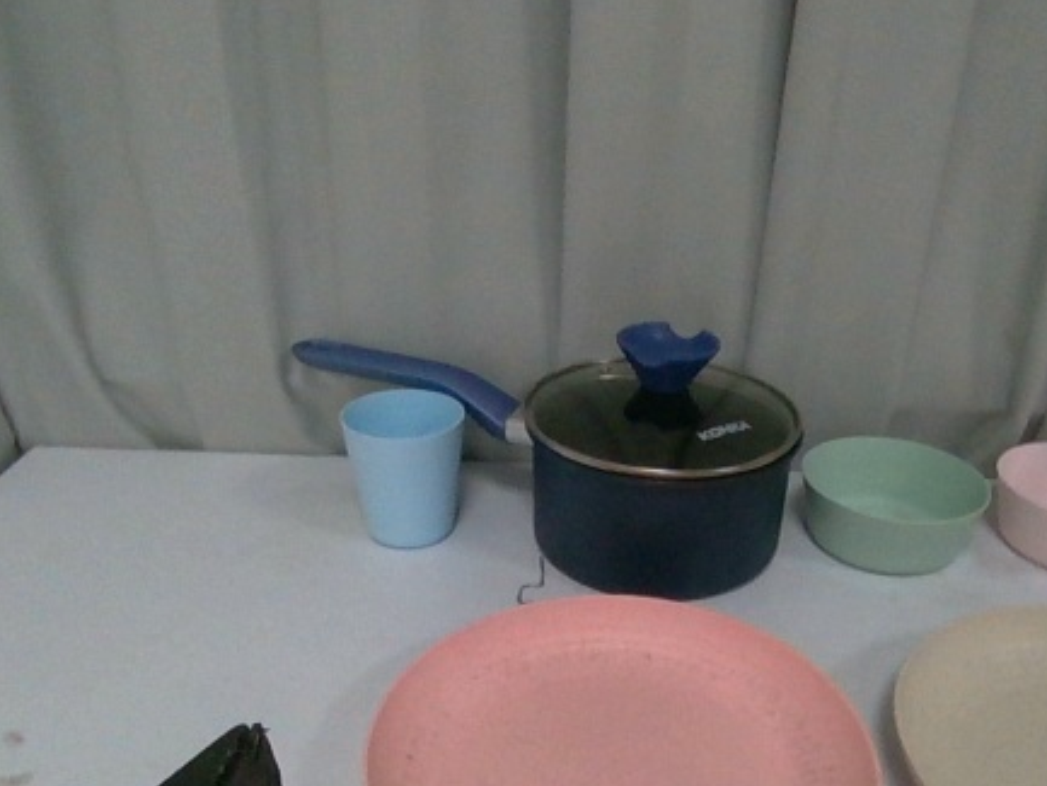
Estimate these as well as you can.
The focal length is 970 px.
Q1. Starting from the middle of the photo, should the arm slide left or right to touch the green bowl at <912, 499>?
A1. Right.

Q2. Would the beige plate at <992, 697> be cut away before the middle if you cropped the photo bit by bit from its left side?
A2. No.

